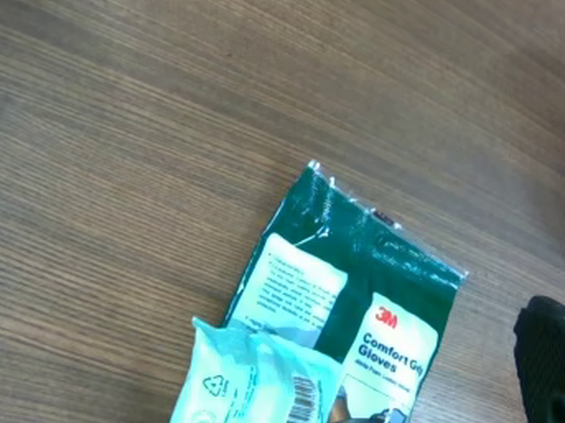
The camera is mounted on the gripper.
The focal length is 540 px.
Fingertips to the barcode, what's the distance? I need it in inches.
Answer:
around 7.5 inches
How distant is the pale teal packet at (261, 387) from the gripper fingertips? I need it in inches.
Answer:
around 6.9 inches
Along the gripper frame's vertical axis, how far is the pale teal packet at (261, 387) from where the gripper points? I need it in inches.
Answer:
5.6 inches down
